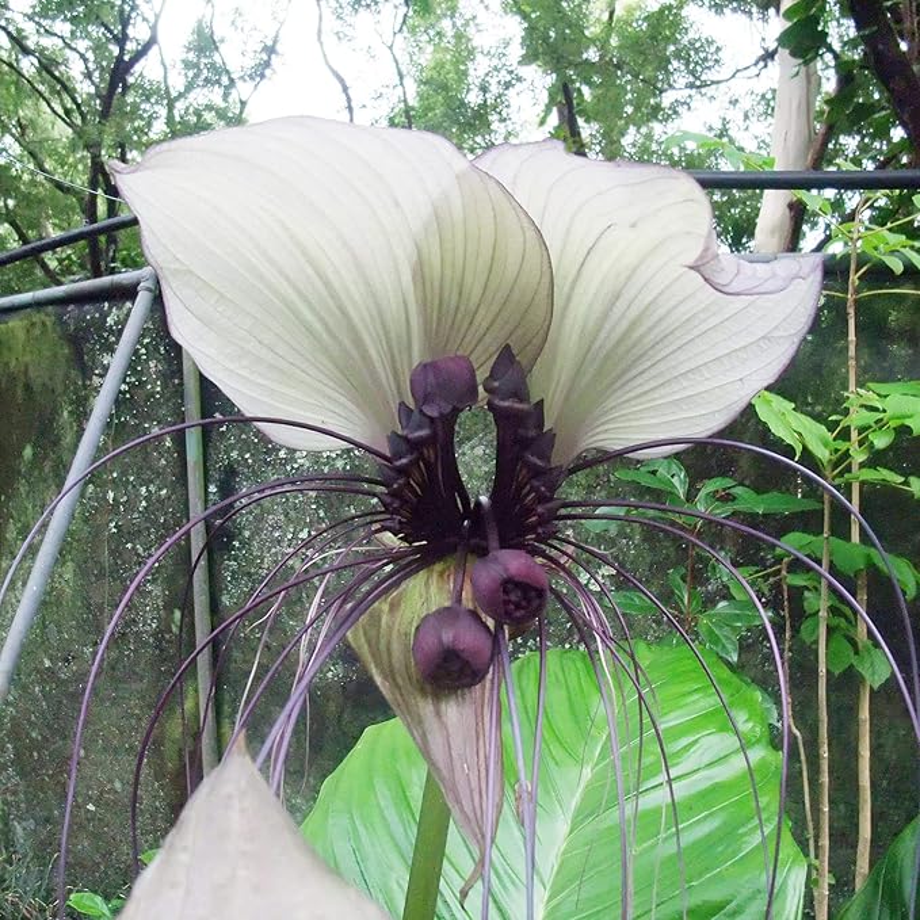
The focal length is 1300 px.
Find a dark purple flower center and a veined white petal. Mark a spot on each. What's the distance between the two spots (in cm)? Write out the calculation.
Dark purple flower center: at (436, 468), depth ≈ 49.4 cm
Veined white petal: at (336, 264), depth ≈ 46.3 cm
Gap across the image ≈ 8.1 cm
Depth gap = 49.4 − 46.3 = 3.1 cm
Total distance = √(gap across the image² + depth gap²) = √(8.1² + 3.1²) = 8.7 cm
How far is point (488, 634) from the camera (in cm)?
46.4
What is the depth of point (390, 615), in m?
0.488
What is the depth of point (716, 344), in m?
0.486
